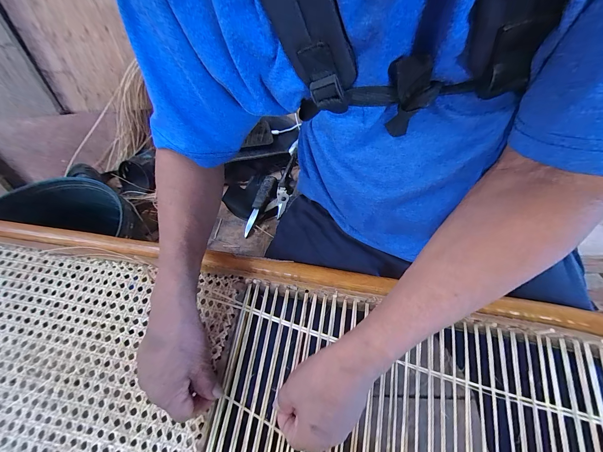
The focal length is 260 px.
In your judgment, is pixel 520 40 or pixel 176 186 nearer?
pixel 520 40

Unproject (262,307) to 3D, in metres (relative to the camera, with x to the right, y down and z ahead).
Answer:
(-0.050, 0.105, 0.332)

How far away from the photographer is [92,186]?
0.556 metres

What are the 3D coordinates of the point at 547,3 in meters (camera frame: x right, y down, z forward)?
(0.131, -0.119, 0.136)

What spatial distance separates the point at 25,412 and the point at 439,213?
1.672 ft

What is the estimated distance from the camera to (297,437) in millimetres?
230

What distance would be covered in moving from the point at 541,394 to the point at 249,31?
456 millimetres

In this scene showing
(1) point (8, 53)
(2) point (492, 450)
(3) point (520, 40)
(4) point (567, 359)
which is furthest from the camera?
(1) point (8, 53)

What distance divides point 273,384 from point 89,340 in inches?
9.51

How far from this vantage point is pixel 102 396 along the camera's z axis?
0.299 meters

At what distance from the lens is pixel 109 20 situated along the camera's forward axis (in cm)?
71.7

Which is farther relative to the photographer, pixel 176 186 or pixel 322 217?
pixel 322 217

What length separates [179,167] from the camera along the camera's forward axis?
305 mm

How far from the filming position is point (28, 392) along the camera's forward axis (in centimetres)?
30.2

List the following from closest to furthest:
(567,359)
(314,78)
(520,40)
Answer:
(520,40), (314,78), (567,359)

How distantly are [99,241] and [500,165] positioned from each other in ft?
1.631

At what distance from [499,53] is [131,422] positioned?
0.476 metres

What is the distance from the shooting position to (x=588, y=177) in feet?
0.529

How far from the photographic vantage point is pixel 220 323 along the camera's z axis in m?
0.325

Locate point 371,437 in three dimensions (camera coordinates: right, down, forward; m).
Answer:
(0.074, 0.225, 0.272)

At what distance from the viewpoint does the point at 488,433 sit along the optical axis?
0.267 meters

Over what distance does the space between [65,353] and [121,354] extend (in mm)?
69
